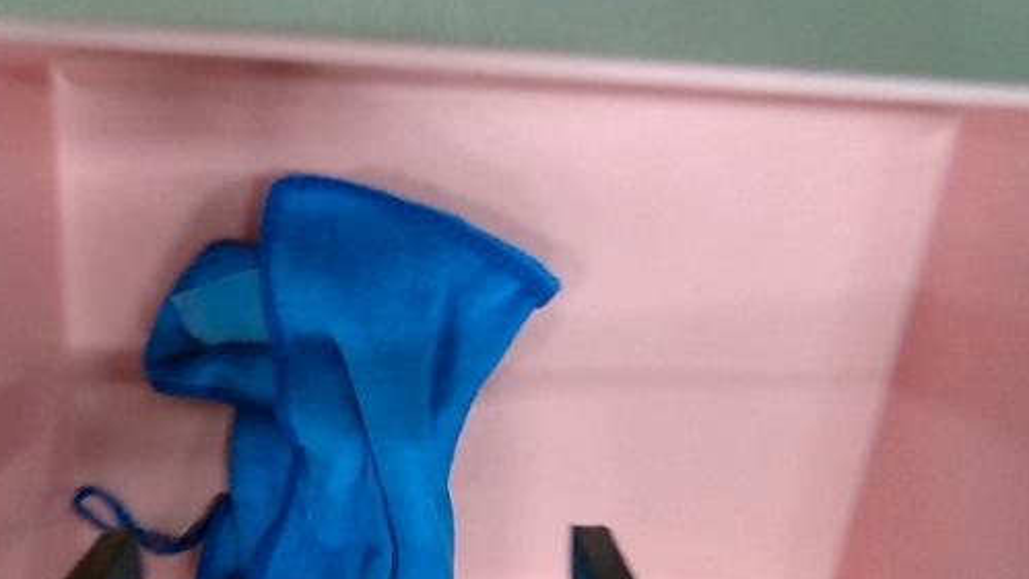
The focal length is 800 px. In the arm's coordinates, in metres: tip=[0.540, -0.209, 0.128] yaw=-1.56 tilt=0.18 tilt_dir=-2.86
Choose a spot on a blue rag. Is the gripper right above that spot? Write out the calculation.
Blue rag: at (351, 336)
Going straight down, the gripper lands at: (356, 372)
Gap right in the picture ≈ -0.002 m
Gap up in the picture ≈ 0.011 m
Picture right, in the arm's axes = (cos(yaw), sin(yaw)) = (cos(-1.56), sin(-1.56)) = (0.011, -1.000)
Picture up, in the arm's axes = (-sin(yaw), cos(yaw)) = (1.000, 0.011)
Move = gap right · picture right + gap up · picture up = -0.002 · (0.011, -1.000) + 0.011 · (1.000, 0.011) = (0.011, 0.002) m
Goal = tip + move = (0.540, -0.209) + (0.011, 0.002) = (0.551, -0.207) m
Length of the move = √(0.011² + 0.002²) = 0.011 m
Lined up (within 0.02 m)? 0.011 < 0.02, so yes
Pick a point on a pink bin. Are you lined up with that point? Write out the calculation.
Pink bin: at (790, 373)
Going straight down, the gripper lands at: (356, 372)
Gap right in the picture ≈ 0.159 m
Gap up in the picture ≈ -0.023 m
Picture right, in the arm's axes = (cos(yaw), sin(yaw)) = (cos(-1.56), sin(-1.56)) = (0.011, -1.000)
Picture up, in the arm's axes = (-sin(yaw), cos(yaw)) = (1.000, 0.011)
Move = gap right · picture right + gap up · picture up = 0.159 · (0.011, -1.000) + (-0.023) · (1.000, 0.011) = (-0.021, -0.159) m
Goal = tip + move = (0.540, -0.209) + (-0.021, -0.159) = (0.519, -0.368) m
Length of the move = √((-0.021)² + (-0.159)²) = 0.160 m
Lined up (within 0.02 m)? 0.160 ≥ 0.02, so no
